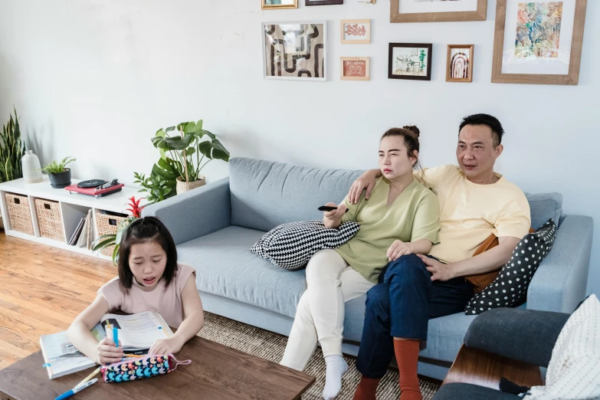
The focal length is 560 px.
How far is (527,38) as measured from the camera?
2.49 meters

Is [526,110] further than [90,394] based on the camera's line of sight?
Yes

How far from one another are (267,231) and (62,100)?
2255 millimetres

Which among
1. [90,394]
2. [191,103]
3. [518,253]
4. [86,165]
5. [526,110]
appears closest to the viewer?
[90,394]

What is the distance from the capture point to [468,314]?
210 centimetres

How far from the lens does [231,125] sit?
351cm

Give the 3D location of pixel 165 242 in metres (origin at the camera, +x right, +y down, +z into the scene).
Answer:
(-0.46, 0.15, 1.91)

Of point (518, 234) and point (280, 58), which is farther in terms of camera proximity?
point (280, 58)

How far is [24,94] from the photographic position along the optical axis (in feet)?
14.7

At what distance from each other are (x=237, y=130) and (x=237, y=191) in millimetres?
534

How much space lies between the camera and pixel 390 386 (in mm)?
2271

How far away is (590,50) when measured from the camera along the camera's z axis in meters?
2.38

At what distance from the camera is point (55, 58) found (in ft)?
13.8

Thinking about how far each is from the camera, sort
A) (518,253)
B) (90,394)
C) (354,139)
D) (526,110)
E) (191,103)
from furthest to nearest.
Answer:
(191,103), (354,139), (526,110), (518,253), (90,394)

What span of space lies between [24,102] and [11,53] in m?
0.39

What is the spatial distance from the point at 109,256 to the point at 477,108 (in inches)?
99.7

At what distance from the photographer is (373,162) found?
3.04 metres

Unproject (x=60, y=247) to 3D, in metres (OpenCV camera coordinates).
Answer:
(-1.73, 0.35, 4.03)

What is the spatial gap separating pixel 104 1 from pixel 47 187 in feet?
4.59

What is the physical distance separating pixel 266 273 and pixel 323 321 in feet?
1.51

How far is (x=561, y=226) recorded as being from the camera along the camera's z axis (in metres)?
2.37

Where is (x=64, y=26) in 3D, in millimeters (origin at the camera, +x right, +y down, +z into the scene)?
(-1725, -1273, 4082)

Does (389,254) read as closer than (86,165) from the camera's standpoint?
Yes
